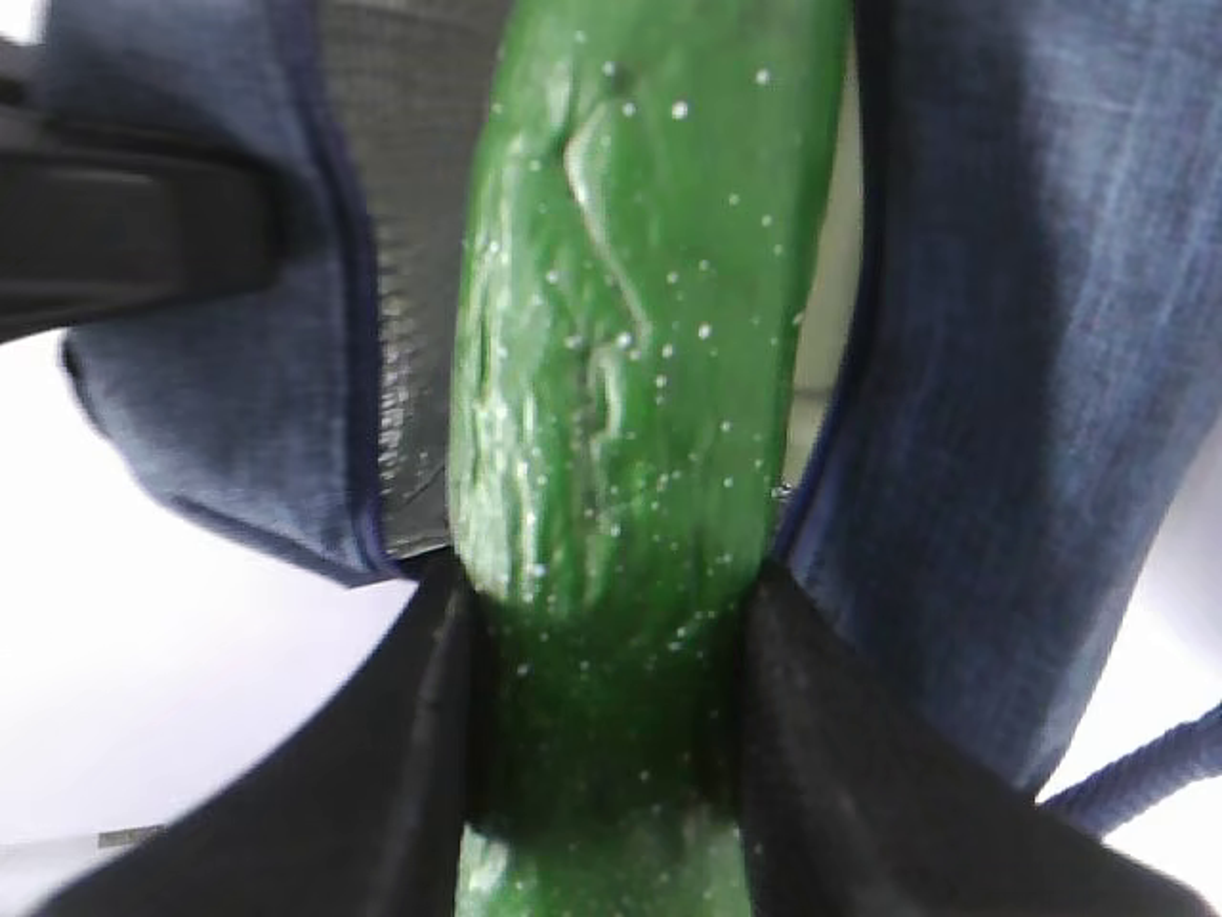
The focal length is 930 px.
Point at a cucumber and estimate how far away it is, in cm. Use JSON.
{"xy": [659, 142], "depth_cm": 8.3}
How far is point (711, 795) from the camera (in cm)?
9.9
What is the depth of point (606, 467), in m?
0.088
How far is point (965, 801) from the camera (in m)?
0.068
